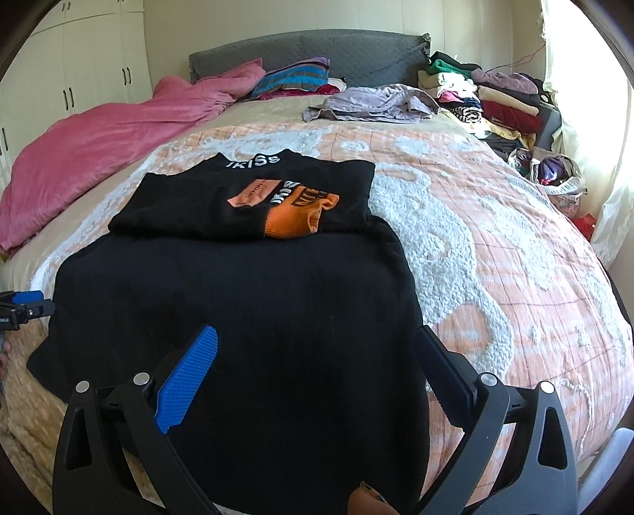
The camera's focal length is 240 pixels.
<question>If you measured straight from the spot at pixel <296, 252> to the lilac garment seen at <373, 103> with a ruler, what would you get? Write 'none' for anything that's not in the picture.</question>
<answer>777 mm</answer>
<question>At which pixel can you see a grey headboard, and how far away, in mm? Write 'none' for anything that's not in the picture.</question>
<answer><317, 56>, 1471 mm</answer>
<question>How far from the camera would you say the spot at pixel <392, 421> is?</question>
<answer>112 mm</answer>
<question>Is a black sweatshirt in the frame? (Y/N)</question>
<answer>Y</answer>
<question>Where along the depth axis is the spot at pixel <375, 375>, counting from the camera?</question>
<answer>131 mm</answer>
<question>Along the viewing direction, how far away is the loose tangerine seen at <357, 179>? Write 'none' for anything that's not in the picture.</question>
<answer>none</answer>
